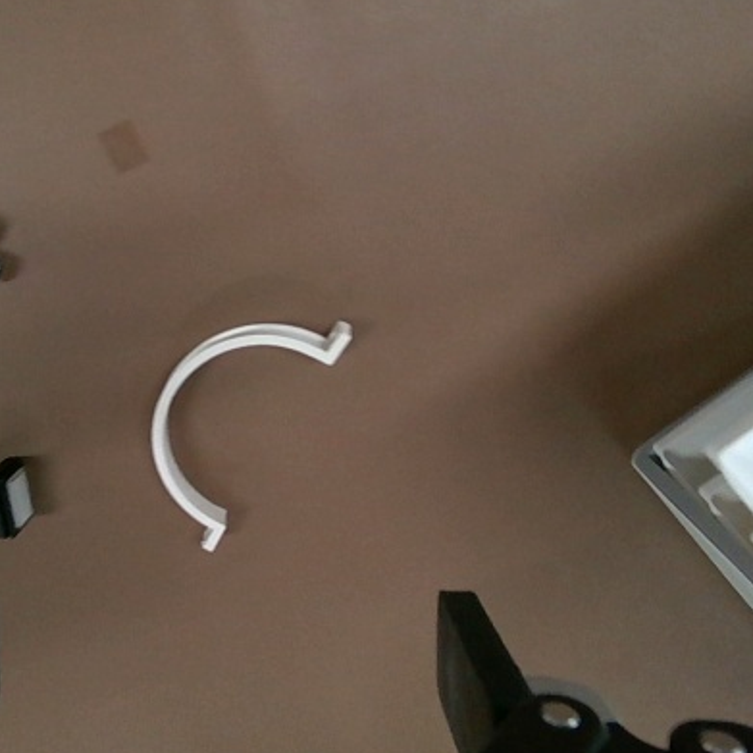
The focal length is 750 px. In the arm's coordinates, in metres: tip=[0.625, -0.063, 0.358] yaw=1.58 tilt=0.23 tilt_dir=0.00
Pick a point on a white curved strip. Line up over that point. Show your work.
White curved strip: pixel (311, 345)
Going straight down, the gripper lands at: (253, 252)
Gap right in the image ≈ 0.038 m
Gap up in the image ≈ -0.061 m
Image right, in the arm's axes = (cos(yaw), sin(yaw)) = (cos(1.58), sin(1.58)) = (-0.009, 1.000)
Image up, in the arm's axes = (-sin(yaw), cos(yaw)) = (-1.000, -0.009)
Move = gap right · image right + gap up · image up = 0.038 · (-0.009, 1.000) + (-0.061) · (-1.000, -0.009) = (0.061, 0.039) m
New position = tip + move = (0.625, -0.063) + (0.061, 0.039) = (0.686, -0.024) m
Distance to move = √(0.061² + 0.039²) = 0.072 m
Lined up to begin with (within 0.02 m)? 0.072 ≥ 0.02, so no
